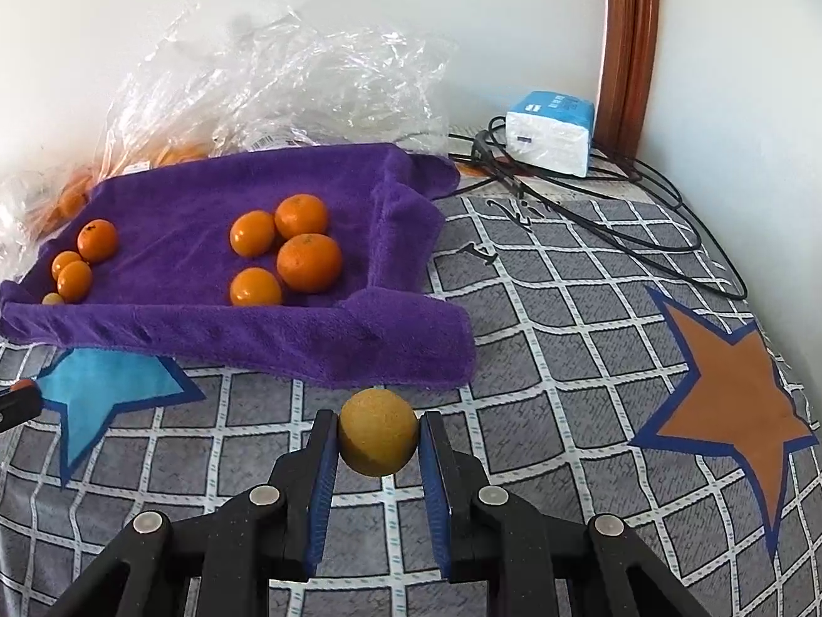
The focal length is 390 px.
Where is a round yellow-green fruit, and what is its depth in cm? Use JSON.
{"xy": [379, 424], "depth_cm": 10.6}
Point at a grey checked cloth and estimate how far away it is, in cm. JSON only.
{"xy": [577, 351], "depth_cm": 19.5}
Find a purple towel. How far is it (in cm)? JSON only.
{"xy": [418, 345], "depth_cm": 17.8}
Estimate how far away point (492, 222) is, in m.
0.28
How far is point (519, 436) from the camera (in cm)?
16.6
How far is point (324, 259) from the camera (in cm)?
22.5
